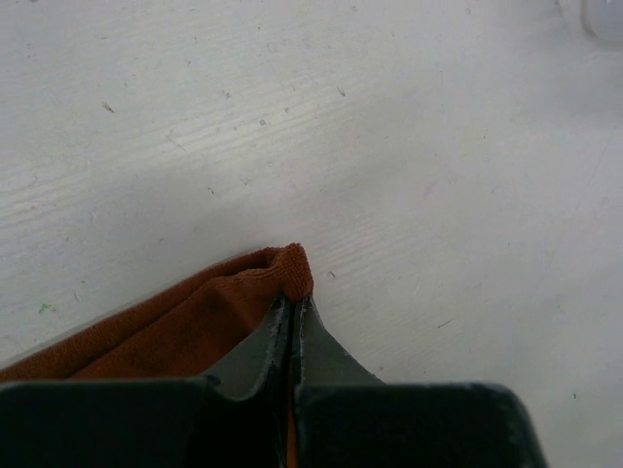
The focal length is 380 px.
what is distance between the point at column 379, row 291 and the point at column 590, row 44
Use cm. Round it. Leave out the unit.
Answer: 21
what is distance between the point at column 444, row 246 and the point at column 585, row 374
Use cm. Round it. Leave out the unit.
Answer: 17
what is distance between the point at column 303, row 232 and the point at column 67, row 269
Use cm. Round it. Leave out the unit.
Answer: 11
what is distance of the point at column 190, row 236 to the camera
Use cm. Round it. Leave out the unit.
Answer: 18
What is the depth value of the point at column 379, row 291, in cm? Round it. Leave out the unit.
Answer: 21
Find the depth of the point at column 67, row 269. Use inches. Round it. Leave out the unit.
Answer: 6
